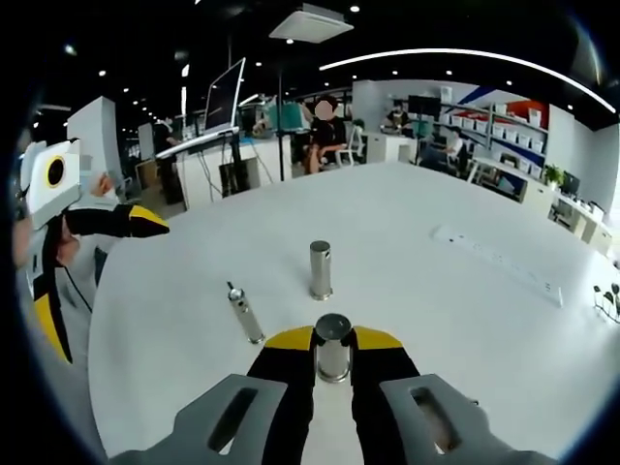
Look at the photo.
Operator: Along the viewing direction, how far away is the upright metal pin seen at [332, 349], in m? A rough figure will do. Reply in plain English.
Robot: From where the picture was taken, the upright metal pin seen at [332, 349] is about 0.10 metres away.
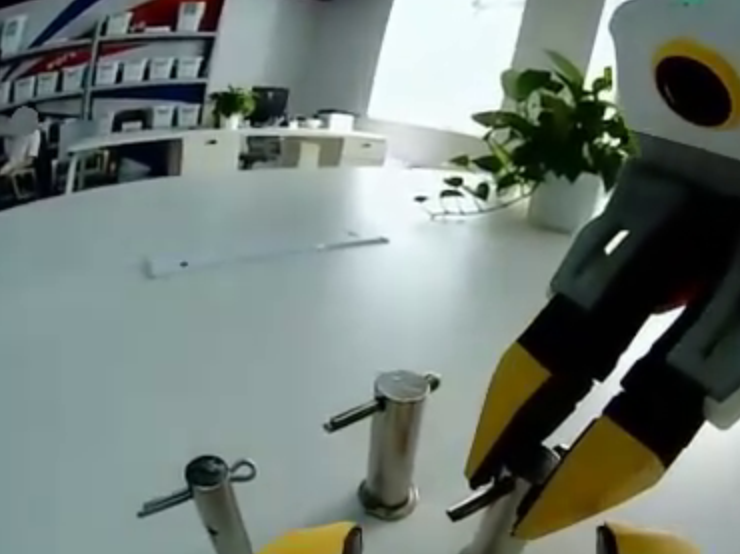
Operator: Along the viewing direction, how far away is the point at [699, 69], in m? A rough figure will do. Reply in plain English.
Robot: From where the picture was taken, the point at [699, 69] is about 0.07 metres away.
